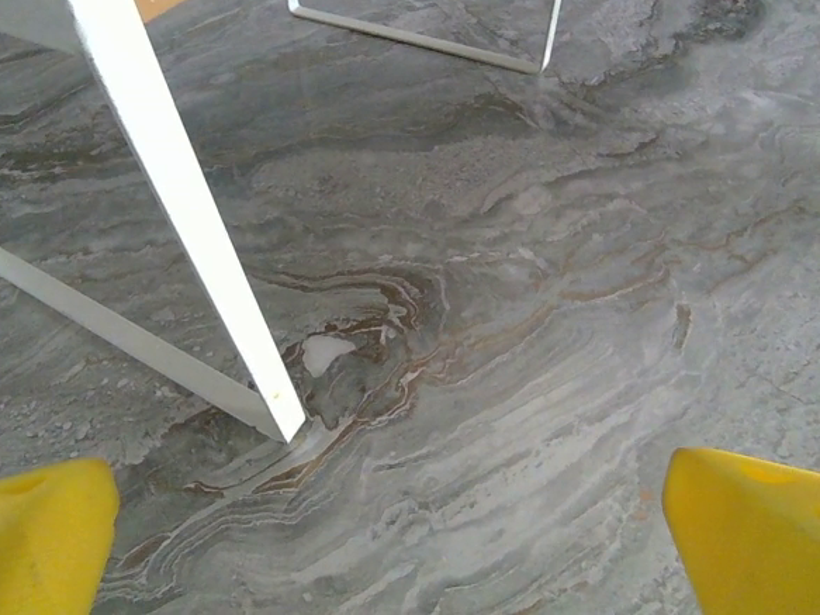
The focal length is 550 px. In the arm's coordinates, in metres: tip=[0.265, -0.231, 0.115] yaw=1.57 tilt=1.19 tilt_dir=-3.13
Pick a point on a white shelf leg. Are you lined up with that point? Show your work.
White shelf leg: pixel (159, 179)
Going straight down, the gripper lands: below the picture
Error right in the picture ≈ -0.042 m
Error up in the picture ≈ 0.049 m
Picture right, in the arm's axes = (cos(yaw), sin(yaw)) = (cos(1.57), sin(1.57)) = (0.001, 1.000)
Picture up, in the arm's axes = (-sin(yaw), cos(yaw)) = (-1.000, 0.001)
Move = error right * picture right + error up * picture up = -0.042 * (0.001, 1.000) + 0.049 * (-1.000, 0.001) = (-0.049, -0.042) m
Goal = tip + move = (0.265, -0.231) + (-0.049, -0.042) = (0.216, -0.273) m
Distance to move = sqrt((-0.049)^2 + (-0.042)^2) = 0.065 m
Lined up (within 0.02 m)? 0.065 >= 0.02, so no
